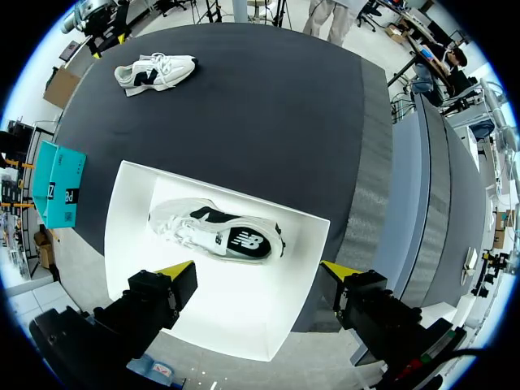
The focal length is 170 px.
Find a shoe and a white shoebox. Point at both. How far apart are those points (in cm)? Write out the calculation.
Shoe: pixel (192, 223), depth: about 29.0 cm
White shoebox: pixel (240, 313), depth: about 36.2 cm
Gap across the image: about 25.5 cm
Depth gap = 36.2 - 29.0 = 7.2 cm
Total distance = sqrt(gap across the image^2 + depth gap^2) = sqrt(25.5^2 + 7.2^2) = 26.5 cm
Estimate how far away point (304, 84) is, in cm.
39.5
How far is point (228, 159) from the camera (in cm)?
38.3
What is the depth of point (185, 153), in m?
0.382
